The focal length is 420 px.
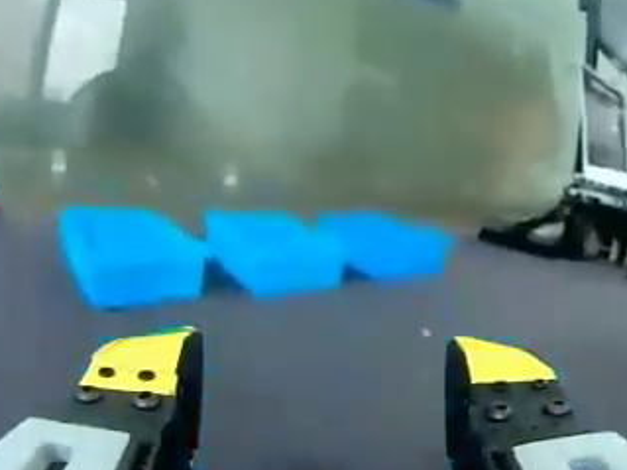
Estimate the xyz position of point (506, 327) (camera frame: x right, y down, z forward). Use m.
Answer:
(0.194, 0.101, 0.391)

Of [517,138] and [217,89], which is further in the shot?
[517,138]

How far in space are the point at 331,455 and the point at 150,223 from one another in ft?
1.080

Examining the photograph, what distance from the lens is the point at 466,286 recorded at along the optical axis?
51.8 centimetres

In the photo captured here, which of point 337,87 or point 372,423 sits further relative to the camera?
point 337,87

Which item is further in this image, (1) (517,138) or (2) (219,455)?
(1) (517,138)

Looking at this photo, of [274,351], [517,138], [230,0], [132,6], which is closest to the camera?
[274,351]

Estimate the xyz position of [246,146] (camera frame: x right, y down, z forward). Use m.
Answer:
(-0.112, -0.145, 0.675)

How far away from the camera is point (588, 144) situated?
712mm

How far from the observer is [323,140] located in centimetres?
74.5

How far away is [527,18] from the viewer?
3.156 feet

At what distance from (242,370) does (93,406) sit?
0.224 m

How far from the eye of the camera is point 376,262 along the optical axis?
0.515m

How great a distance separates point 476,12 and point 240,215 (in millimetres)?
770

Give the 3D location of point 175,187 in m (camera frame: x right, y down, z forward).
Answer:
(-0.219, -0.070, 0.636)

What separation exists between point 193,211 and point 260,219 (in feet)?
0.546

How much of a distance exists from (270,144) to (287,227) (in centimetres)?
21.4

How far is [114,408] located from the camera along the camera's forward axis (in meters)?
0.072

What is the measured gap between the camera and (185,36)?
1.867ft

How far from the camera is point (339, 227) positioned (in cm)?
60.1

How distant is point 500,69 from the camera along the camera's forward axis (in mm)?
946

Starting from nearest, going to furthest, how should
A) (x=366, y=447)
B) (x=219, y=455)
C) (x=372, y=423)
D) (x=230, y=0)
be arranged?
(x=219, y=455)
(x=366, y=447)
(x=372, y=423)
(x=230, y=0)

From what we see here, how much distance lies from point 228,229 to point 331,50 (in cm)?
41.1
